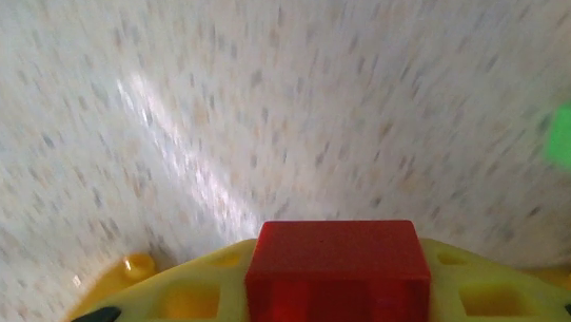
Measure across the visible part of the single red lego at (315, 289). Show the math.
Physical span ~ 3.0 cm
Edges: (247, 289), (429, 289)
Span in the image = 429 - 247 = 182 px
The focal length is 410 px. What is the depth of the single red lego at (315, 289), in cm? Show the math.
Depth = focal length * physical span / span in the image = 410 * 3.0 / 182 = 6.8 cm
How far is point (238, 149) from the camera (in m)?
0.145
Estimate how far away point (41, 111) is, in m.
0.150
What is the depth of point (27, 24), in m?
0.148
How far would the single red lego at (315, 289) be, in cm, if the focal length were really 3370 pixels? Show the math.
Depth = focal length * physical span / span in the image = 3370 * 3.0 / 182 = 55.5 cm
